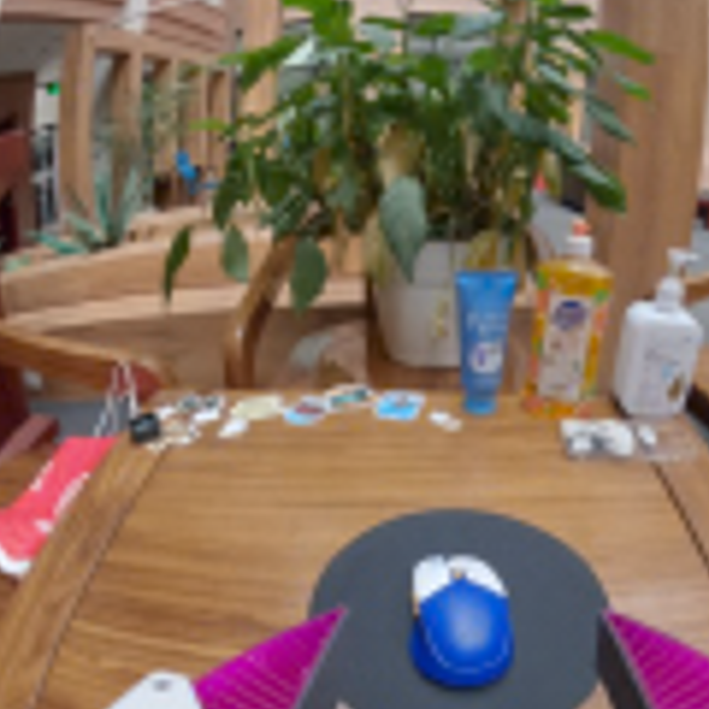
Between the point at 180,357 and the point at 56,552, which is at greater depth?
the point at 180,357
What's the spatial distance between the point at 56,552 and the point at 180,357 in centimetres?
135 centimeters
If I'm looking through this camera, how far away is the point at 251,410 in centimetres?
61 centimeters
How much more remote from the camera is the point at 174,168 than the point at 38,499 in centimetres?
557 centimeters
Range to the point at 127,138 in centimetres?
540 centimeters
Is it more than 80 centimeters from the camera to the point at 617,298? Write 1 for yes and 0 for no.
1
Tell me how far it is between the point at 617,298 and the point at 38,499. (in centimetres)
165 centimeters
